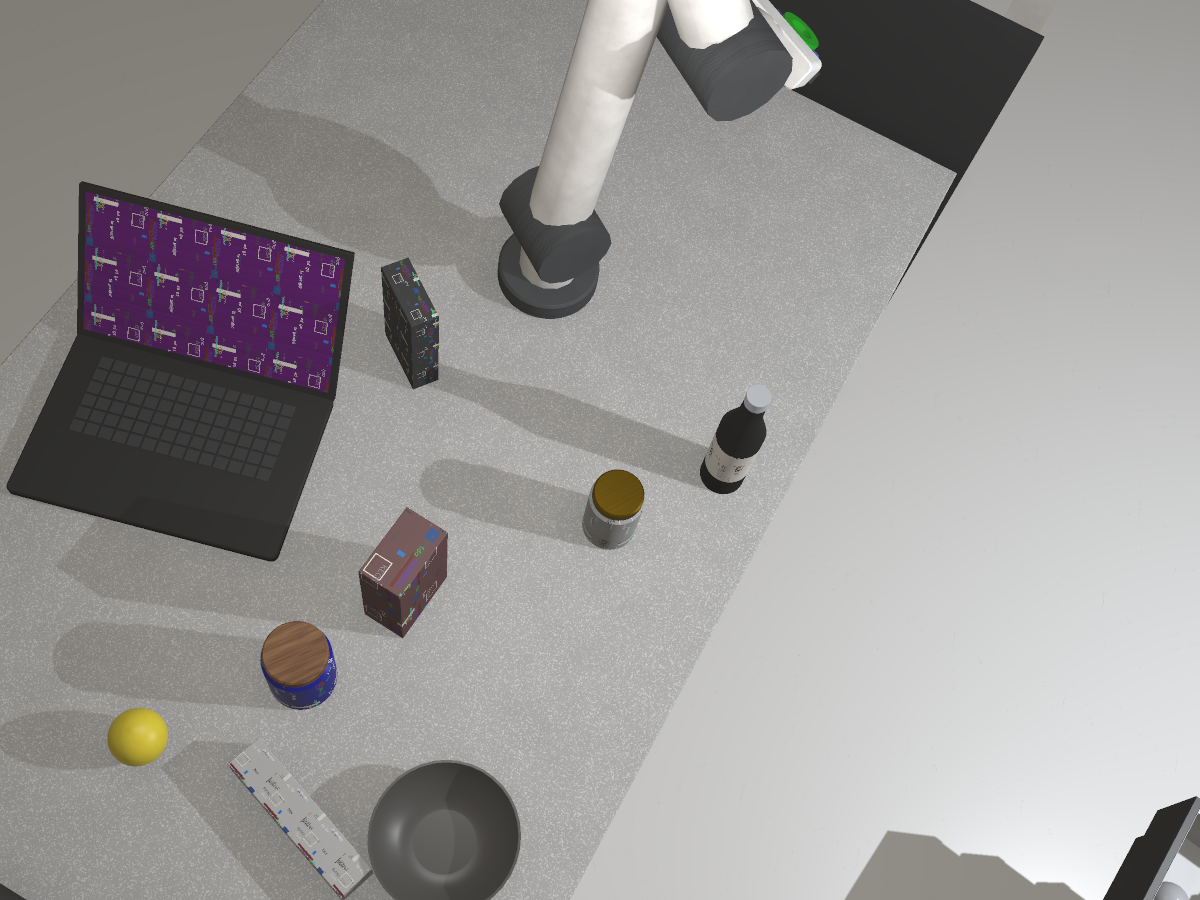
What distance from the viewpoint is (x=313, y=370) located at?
5.795 feet

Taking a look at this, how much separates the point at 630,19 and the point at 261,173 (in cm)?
72.8

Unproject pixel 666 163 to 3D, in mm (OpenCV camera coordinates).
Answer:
(99, -429, 2023)

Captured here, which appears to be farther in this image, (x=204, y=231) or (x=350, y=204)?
(x=350, y=204)

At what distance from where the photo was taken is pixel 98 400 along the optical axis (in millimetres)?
1749

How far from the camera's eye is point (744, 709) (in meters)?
2.441

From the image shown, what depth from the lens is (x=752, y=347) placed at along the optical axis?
6.254 ft

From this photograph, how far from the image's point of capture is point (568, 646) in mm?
1695

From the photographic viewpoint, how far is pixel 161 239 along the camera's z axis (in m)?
1.697

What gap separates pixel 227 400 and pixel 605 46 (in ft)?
2.257

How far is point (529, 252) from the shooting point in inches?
69.61

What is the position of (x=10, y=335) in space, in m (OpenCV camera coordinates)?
(-1.128, -0.219, 2.588)

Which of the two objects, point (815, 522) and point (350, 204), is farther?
point (815, 522)

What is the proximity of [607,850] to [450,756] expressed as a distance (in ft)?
2.566

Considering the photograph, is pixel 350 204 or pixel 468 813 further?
pixel 350 204

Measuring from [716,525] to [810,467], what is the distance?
2.998 feet

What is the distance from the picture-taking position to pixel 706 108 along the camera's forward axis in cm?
147.2
